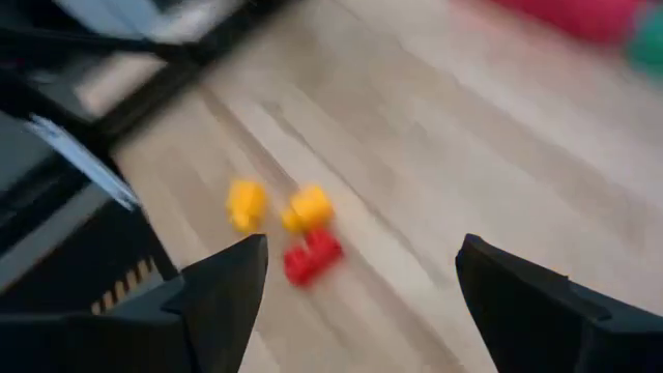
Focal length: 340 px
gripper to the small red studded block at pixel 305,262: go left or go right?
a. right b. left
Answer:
b
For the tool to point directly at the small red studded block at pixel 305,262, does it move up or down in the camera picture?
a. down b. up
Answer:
a
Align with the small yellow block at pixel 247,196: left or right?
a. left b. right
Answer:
a
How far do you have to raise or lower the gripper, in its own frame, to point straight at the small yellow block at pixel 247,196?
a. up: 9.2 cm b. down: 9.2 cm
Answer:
b
